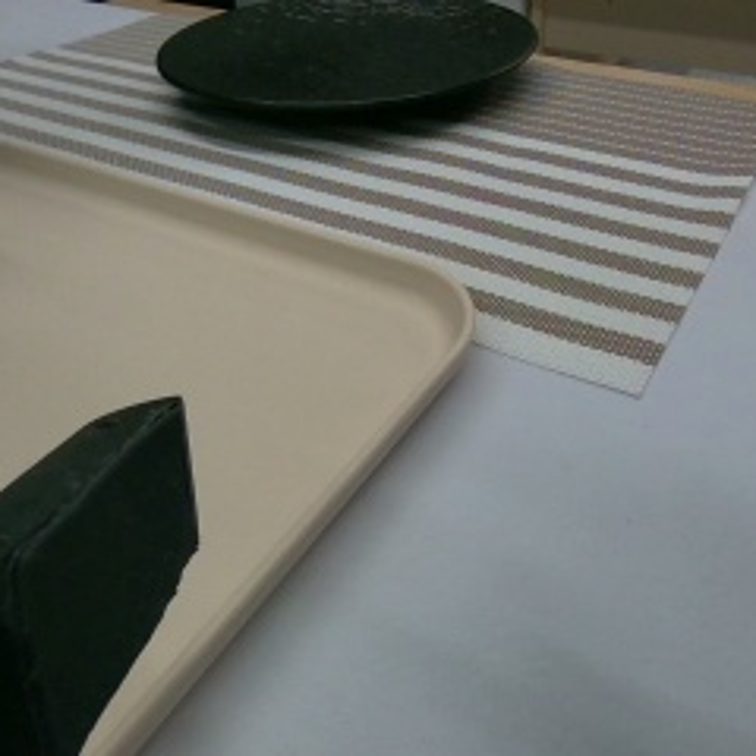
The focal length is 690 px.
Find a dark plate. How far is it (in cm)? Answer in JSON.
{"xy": [288, 55], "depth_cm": 39.9}
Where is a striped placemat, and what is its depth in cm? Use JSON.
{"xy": [565, 196], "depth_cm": 28.1}
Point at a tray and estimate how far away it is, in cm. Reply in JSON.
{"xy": [14, 291], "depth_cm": 23.4}
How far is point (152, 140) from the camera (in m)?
0.334
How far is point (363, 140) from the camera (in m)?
0.327
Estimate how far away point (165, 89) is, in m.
0.389
